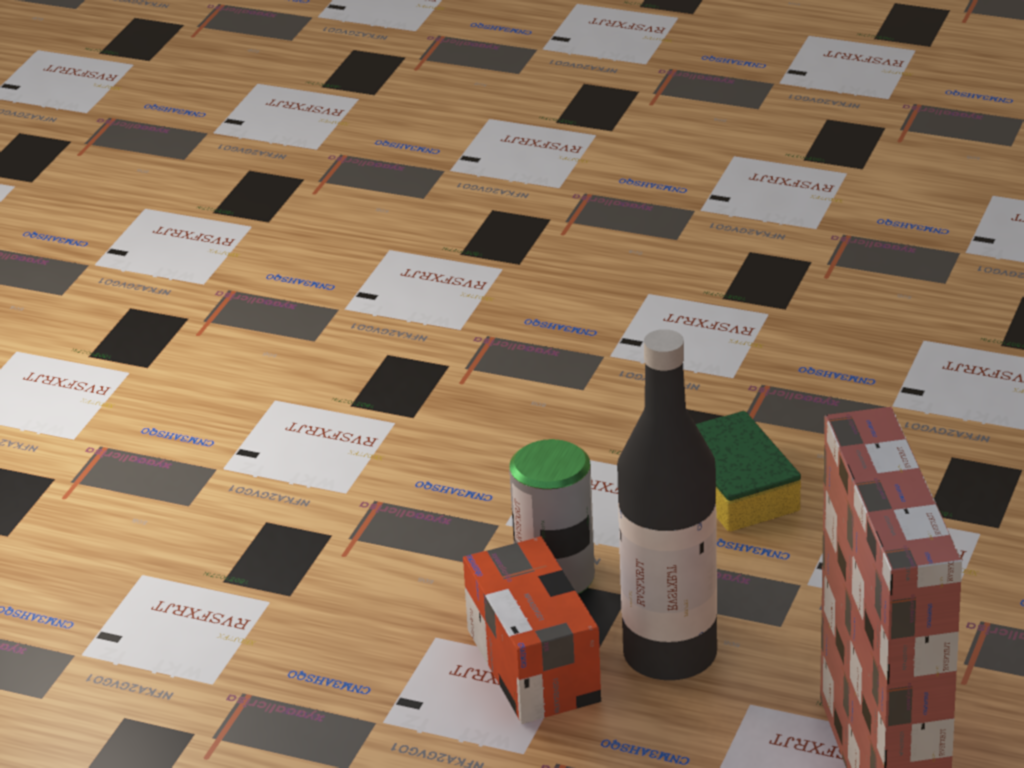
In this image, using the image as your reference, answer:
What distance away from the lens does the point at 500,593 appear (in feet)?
7.78

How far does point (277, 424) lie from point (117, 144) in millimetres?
553

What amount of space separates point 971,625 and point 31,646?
76.6cm

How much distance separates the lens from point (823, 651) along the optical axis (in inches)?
91.75

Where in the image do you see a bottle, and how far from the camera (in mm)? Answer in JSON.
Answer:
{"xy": [667, 527], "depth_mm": 2307}

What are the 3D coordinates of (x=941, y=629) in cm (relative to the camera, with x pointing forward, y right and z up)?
(209.6, 29.9, -17.1)

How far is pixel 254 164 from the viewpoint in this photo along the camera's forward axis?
10.140ft

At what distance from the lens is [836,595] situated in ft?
7.39

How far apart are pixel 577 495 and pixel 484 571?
0.10m

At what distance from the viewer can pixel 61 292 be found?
2.91m

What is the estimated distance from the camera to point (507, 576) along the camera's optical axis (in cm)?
239.0

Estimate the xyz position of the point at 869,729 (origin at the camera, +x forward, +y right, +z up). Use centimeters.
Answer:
(219.5, 26.1, -25.2)

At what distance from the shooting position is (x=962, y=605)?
8.055 ft

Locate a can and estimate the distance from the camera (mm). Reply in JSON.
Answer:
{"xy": [555, 504], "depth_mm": 2424}

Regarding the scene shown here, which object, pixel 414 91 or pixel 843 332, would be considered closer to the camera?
pixel 843 332

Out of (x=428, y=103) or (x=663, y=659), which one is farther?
(x=428, y=103)

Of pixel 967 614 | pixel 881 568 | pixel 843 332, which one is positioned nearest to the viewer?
pixel 881 568

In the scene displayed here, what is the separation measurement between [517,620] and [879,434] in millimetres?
339

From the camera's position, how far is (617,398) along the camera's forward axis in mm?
2718
